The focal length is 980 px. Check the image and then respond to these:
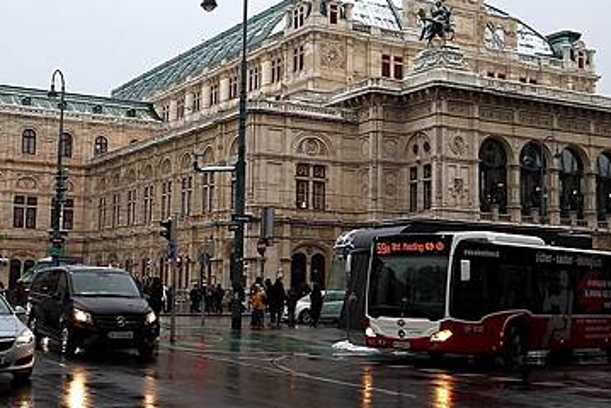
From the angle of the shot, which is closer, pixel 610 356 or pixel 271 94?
pixel 610 356

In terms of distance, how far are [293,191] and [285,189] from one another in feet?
2.20

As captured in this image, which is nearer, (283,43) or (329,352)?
(329,352)

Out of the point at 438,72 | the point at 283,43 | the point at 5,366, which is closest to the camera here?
the point at 5,366

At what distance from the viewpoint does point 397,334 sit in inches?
876

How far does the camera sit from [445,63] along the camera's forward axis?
195 ft

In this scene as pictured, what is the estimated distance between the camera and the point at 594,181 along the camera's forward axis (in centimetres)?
6547

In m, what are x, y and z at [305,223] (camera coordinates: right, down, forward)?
(-0.01, 1.18, 59.32)

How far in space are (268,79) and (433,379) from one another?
54.5 metres

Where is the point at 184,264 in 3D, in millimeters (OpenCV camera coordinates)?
(-8149, 4065, 65836)

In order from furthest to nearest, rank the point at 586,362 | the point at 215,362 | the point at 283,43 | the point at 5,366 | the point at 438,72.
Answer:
the point at 283,43, the point at 438,72, the point at 586,362, the point at 215,362, the point at 5,366

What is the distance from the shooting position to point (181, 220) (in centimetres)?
6577

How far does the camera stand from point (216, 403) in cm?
1357

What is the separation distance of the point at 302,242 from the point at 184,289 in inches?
431

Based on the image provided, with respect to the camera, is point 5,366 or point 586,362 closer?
point 5,366

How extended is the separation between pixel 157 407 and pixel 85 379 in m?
3.70

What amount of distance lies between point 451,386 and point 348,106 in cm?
4613

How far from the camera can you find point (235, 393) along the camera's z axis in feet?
49.1

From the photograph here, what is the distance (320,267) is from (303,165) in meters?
6.39

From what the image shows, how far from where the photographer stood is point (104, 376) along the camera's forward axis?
666 inches

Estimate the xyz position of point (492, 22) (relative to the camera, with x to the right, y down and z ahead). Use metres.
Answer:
(14.21, -13.78, 74.32)

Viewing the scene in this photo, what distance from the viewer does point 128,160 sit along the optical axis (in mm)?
78213

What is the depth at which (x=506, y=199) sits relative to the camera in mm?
61649
